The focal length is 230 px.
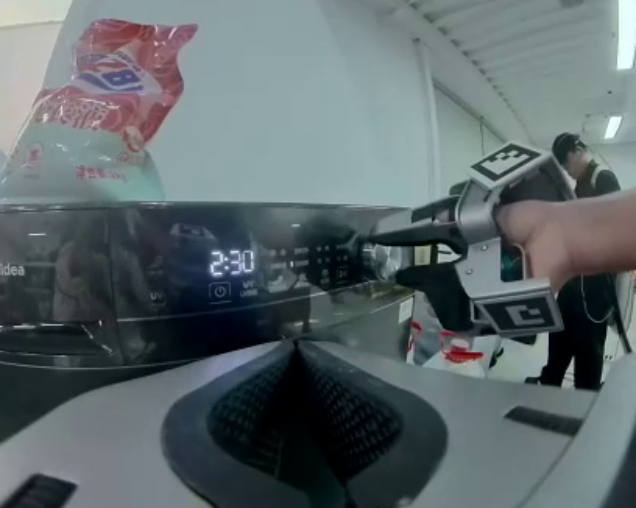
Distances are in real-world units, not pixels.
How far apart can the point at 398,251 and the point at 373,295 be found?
0.066m

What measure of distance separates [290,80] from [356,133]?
52.6cm

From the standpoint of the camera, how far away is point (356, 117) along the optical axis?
1.365 m

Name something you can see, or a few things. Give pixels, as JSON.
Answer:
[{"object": "washer panel", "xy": [105, 284]}]

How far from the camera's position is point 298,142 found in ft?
3.796

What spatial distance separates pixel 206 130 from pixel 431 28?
8.319 ft

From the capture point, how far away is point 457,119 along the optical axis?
2571 mm

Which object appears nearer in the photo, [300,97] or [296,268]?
[296,268]

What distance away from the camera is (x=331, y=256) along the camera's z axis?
26.3cm

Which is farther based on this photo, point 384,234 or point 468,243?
point 384,234

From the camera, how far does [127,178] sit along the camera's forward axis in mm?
177

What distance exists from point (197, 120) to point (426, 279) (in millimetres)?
1082

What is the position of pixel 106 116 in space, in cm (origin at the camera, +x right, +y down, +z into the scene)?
(-20.3, -13.0, 15.1)

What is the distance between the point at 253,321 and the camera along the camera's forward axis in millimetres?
209

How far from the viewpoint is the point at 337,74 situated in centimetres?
124.2

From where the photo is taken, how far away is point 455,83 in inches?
90.11

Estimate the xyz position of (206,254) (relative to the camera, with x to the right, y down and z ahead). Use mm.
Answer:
(-92, 2, 182)

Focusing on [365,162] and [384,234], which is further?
[365,162]
